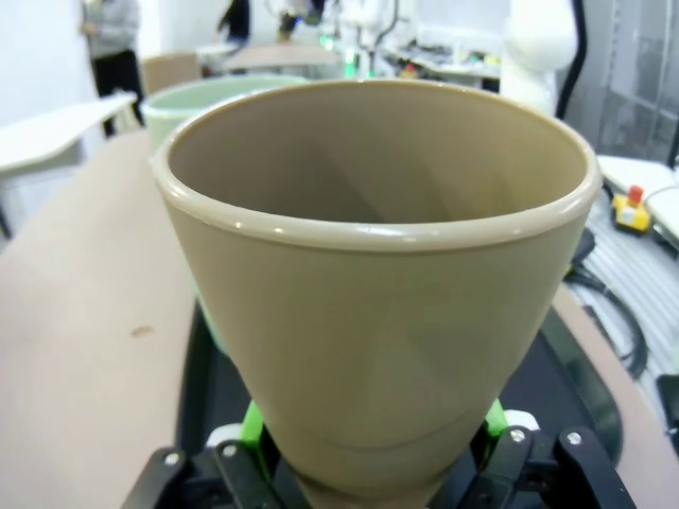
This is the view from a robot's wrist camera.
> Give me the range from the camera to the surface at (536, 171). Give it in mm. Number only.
80
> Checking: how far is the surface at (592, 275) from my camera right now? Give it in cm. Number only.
54.8
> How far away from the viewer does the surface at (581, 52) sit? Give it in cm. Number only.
48.3
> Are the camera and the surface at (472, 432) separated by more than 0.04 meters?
Yes.
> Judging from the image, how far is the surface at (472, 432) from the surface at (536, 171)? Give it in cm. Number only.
6.7
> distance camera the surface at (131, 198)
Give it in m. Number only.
0.434
